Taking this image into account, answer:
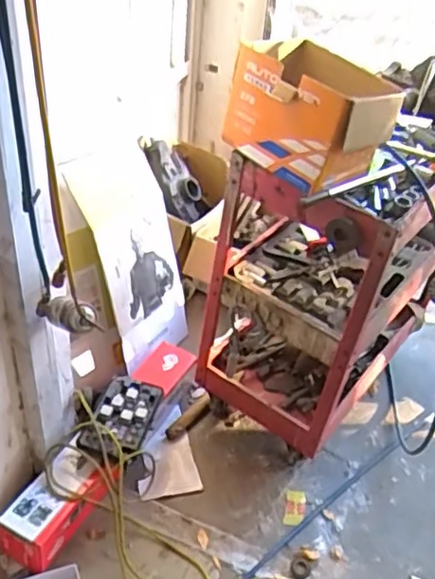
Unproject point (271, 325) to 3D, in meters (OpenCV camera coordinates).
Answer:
(0.124, 0.082, 1.476)

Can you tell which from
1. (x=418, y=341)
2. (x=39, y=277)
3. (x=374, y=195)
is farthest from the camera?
(x=418, y=341)

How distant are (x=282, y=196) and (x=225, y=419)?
765 mm

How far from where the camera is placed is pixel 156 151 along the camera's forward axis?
221.8 cm

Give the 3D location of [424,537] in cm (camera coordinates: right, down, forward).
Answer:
(51.6, 61.9, 160.3)

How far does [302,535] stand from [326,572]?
0.333ft

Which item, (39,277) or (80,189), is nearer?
(39,277)

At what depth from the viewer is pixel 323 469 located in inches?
68.00

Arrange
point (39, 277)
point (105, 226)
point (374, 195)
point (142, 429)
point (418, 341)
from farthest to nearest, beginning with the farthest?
point (418, 341) > point (105, 226) > point (142, 429) > point (374, 195) > point (39, 277)

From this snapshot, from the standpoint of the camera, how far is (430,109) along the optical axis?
1602mm

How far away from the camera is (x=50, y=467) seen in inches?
59.53

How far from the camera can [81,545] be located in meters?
1.47

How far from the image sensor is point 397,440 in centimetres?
184.1

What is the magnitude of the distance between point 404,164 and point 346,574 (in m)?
0.96

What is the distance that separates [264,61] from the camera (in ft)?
4.04

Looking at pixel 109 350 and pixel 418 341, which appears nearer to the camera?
pixel 109 350

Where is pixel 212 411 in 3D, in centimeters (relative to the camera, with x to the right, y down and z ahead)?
(-1.3, 34.5, 182.5)

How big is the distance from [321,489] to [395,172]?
0.84 metres

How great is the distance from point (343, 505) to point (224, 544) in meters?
0.34

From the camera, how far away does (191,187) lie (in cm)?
224.8

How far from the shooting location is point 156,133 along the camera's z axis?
2.29 metres

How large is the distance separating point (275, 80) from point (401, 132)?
0.50m

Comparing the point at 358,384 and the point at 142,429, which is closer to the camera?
the point at 142,429
